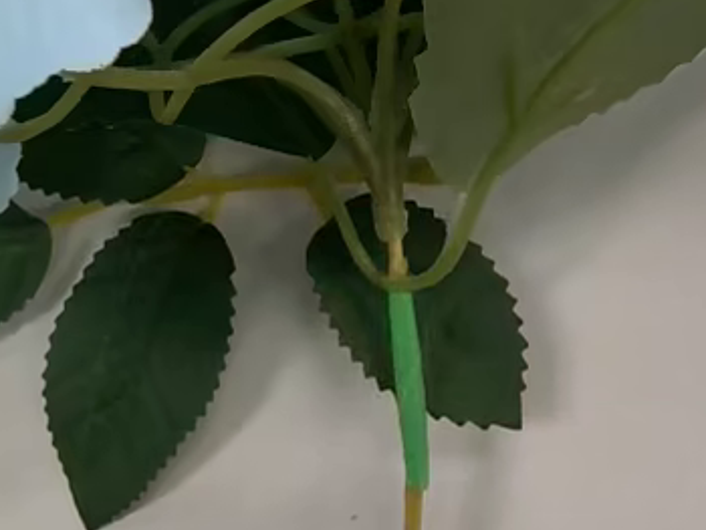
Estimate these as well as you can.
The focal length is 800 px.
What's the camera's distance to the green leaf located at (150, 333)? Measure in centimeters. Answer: 13.7 cm
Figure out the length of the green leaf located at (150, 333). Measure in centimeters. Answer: 5.4 cm
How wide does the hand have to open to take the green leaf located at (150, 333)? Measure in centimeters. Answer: 3.1 cm
